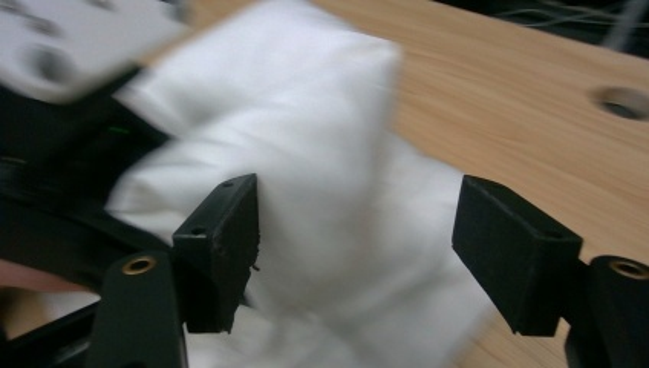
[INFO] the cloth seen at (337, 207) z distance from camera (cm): 12.6
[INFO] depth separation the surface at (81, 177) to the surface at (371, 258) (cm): 6.8
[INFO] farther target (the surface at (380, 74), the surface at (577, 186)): surface at (577, 186)
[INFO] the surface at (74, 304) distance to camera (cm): 19.0
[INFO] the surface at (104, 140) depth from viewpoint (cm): 11.9
